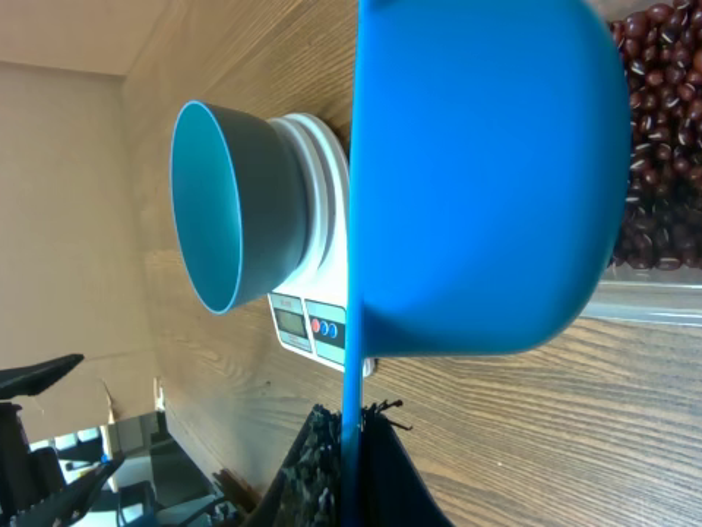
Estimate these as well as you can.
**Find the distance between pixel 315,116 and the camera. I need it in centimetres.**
41 centimetres

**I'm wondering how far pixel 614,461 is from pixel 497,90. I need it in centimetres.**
22 centimetres

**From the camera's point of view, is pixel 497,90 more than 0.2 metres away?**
nope

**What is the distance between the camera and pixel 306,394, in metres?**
0.49 metres

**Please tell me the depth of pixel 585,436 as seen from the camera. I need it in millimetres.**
241 millimetres

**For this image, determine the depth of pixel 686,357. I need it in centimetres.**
20 centimetres

